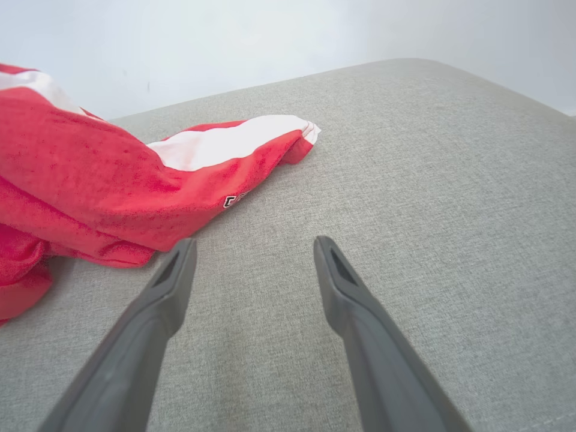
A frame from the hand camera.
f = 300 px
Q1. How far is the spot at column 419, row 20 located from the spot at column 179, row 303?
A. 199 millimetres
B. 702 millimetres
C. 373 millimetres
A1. B

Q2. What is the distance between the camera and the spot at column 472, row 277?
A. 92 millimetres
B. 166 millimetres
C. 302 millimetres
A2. B

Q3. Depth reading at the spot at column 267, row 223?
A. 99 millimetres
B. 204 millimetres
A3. B

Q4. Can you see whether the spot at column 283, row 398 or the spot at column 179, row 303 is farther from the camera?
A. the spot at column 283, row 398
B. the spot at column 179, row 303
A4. A

